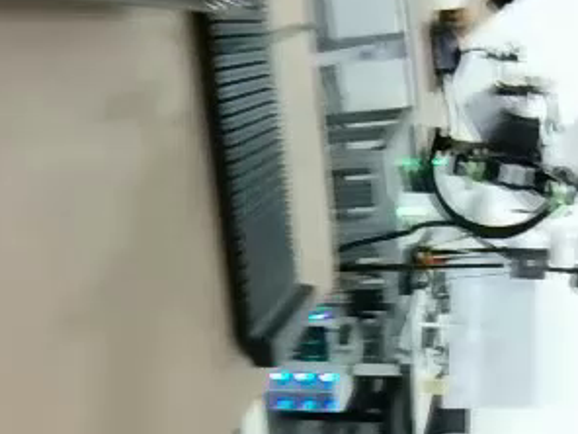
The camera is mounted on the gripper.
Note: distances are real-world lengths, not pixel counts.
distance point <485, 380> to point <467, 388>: 3in
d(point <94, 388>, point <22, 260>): 5in
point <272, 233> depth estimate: 32in
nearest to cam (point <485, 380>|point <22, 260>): Point <22, 260>
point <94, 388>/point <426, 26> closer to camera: Point <94, 388>
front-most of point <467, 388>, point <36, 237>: Point <36, 237>
